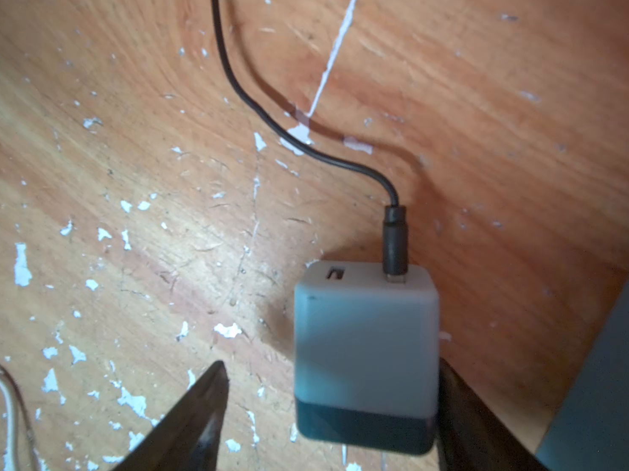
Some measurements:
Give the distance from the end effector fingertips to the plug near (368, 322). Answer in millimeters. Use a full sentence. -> The distance from the fingertips to the plug near (368, 322) is 30 millimetres.
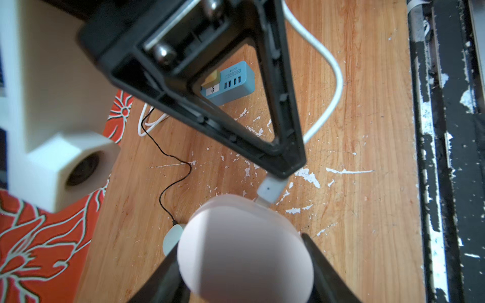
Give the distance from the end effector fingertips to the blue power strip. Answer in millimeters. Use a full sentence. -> The distance from the fingertips to the blue power strip is 264 millimetres.
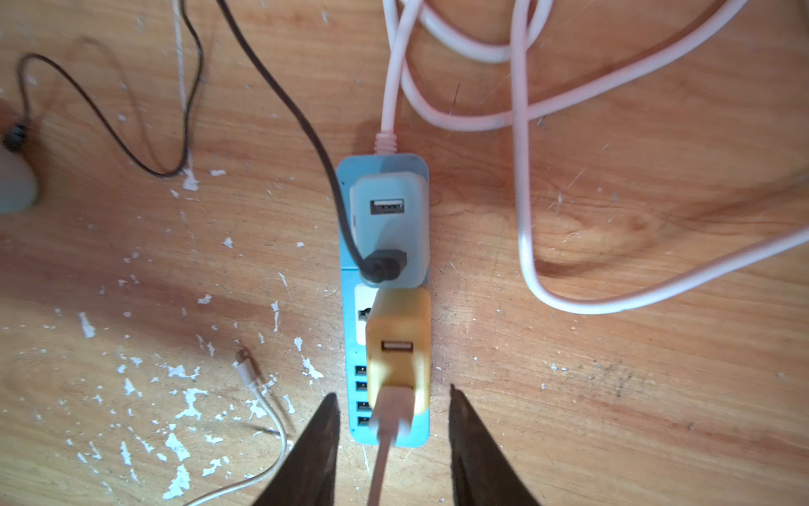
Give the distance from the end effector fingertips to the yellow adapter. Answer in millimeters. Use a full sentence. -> The distance from the fingertips to the yellow adapter is 25 millimetres.
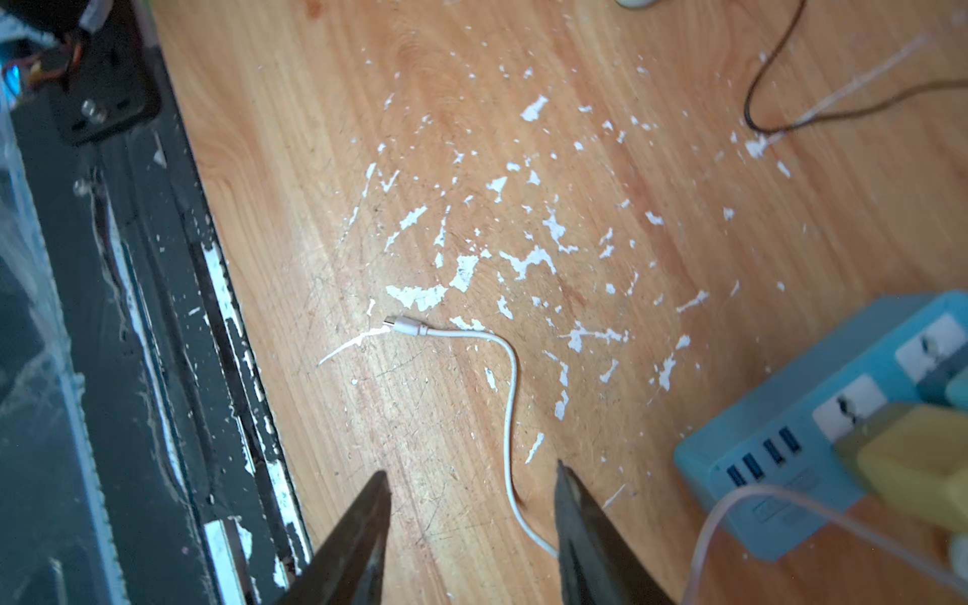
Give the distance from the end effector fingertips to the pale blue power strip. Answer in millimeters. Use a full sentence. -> The distance from the fingertips to the pale blue power strip is 204 millimetres.
